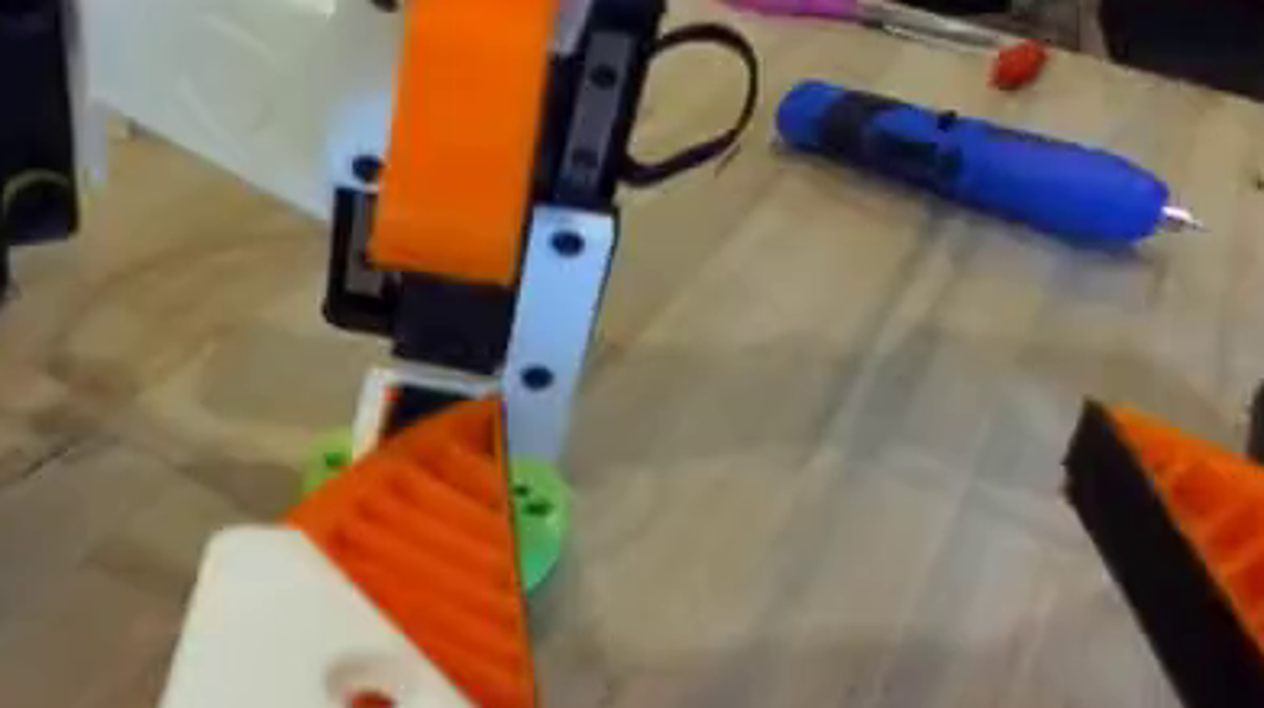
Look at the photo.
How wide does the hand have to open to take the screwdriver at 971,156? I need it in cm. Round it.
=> The span of the screwdriver at 971,156 from edge to edge is 5 cm.
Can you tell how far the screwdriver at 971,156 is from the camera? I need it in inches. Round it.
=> The camera sees the screwdriver at 971,156 at a depth of 24 in.
